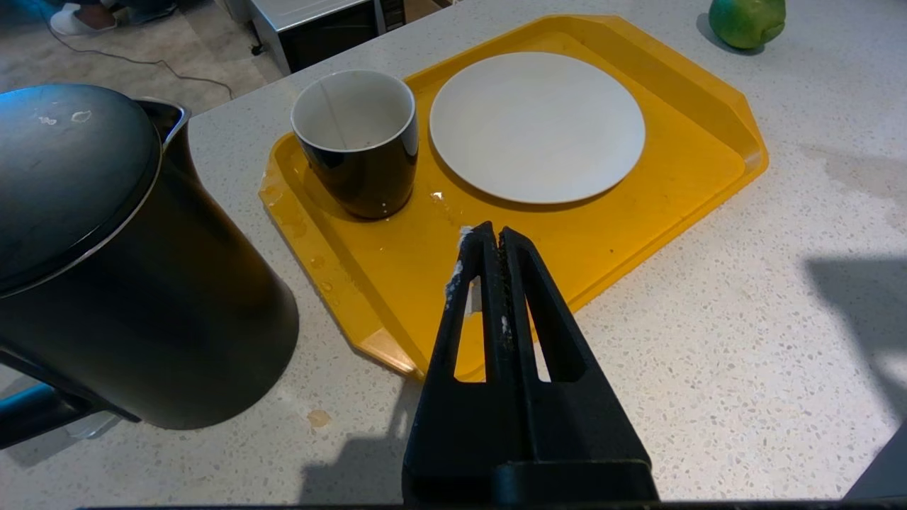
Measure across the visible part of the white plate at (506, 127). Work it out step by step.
Actual size ~ 20.7 cm
Edges: (429, 127), (645, 127)
Size in the image = 645 - 429 = 216 px
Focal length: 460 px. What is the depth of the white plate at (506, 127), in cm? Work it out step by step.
Depth = focal length * actual size / size in the image = 460 * 20.7 / 216 = 44.1 cm
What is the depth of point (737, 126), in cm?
43.7
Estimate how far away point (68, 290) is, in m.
0.182
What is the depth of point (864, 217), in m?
0.405
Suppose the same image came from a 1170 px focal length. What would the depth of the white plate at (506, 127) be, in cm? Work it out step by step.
Depth = focal length * actual size / size in the image = 1170 * 20.7 / 216 = 112.1 cm
